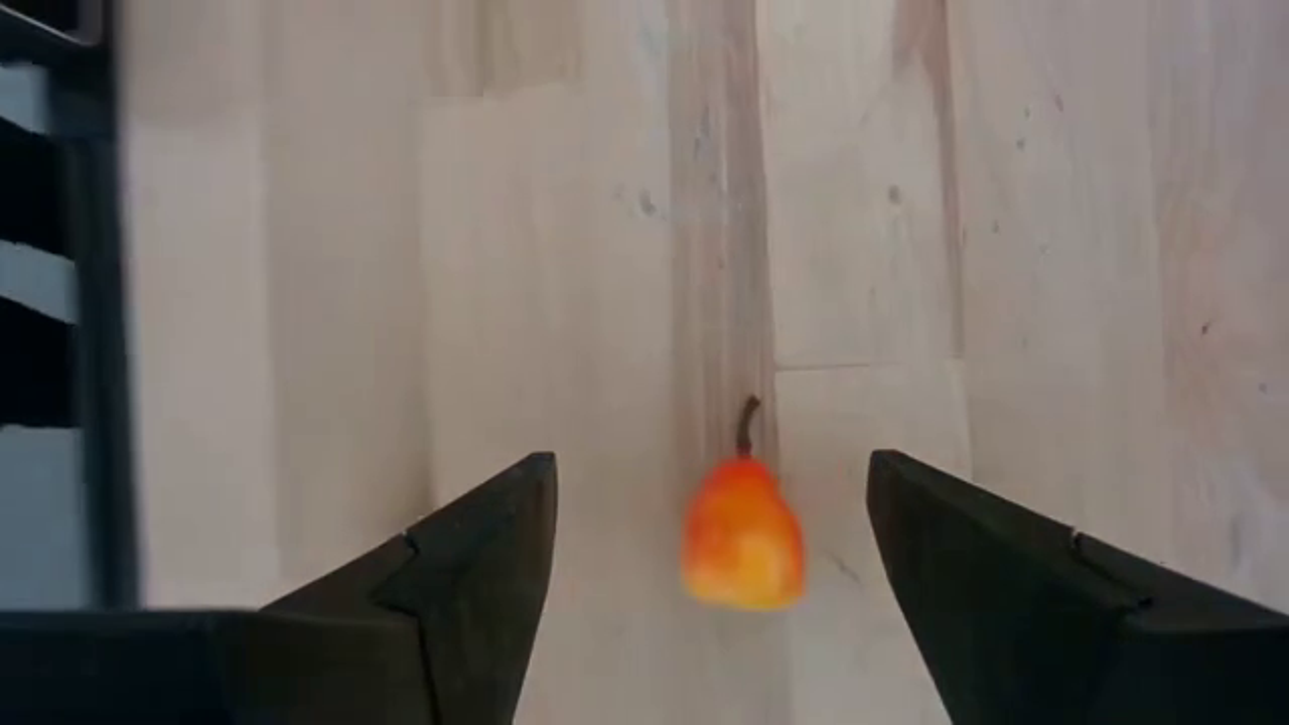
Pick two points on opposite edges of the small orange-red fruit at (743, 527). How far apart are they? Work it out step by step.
True span: about 4.9 cm
Endpoints: (743, 409), (743, 607)
Span in the image = 607 - 409 = 198 px
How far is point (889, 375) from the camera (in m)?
0.163
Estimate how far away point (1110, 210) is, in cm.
15.7
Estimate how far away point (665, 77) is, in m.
0.170
